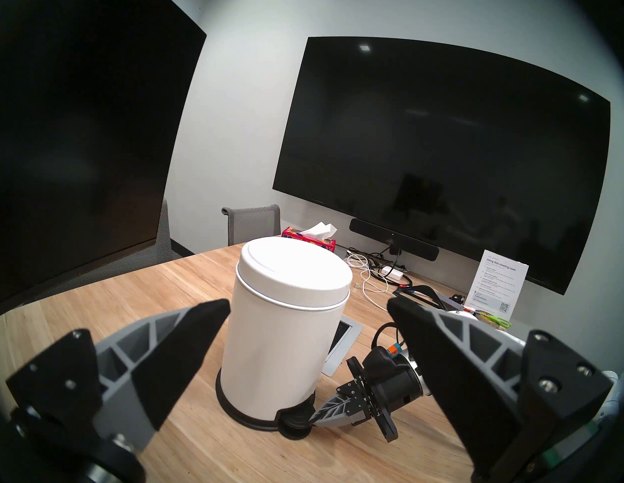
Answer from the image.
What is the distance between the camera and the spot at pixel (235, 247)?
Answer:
101.6cm
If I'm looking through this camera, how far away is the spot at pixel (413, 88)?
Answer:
107.5cm
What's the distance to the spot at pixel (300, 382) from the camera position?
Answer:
34.0cm
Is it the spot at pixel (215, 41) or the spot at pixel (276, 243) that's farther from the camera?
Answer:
the spot at pixel (215, 41)
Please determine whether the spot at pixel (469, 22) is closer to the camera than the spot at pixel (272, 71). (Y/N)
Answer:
Y
